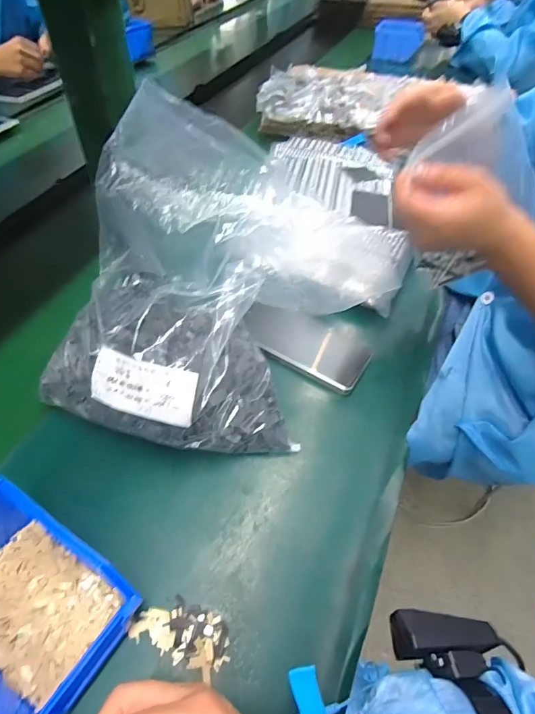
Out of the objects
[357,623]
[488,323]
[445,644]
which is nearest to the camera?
[445,644]

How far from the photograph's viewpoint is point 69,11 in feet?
0.906

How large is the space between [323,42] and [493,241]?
5.433 feet

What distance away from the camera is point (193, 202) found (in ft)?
1.147

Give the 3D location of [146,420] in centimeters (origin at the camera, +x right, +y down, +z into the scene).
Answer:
(-10.9, 5.8, 33.4)

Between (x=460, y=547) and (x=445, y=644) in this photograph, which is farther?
(x=460, y=547)

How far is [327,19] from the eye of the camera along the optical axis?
5.246ft

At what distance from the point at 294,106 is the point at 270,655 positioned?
92.4 centimetres

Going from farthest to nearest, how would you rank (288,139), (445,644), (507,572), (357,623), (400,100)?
1. (507,572)
2. (288,139)
3. (400,100)
4. (357,623)
5. (445,644)

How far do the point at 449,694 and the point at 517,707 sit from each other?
3.7 cm

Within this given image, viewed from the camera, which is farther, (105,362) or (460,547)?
(460,547)

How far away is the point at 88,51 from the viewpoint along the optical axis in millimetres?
290

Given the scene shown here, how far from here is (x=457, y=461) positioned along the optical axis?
2.183 feet

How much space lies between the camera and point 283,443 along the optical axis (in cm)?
38.0

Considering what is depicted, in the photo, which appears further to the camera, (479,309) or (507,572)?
(507,572)

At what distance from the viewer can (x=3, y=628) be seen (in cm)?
25.5

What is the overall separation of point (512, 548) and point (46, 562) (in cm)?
115.2

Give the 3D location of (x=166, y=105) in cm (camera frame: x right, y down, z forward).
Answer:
(-7.4, -17.5, 29.1)

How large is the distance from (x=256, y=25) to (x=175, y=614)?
2.327m

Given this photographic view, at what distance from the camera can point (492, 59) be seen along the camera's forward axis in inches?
45.96

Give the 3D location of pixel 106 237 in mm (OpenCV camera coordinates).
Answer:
(-164, -118, 395)

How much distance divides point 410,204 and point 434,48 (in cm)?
123.6

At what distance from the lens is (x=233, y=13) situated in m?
1.858
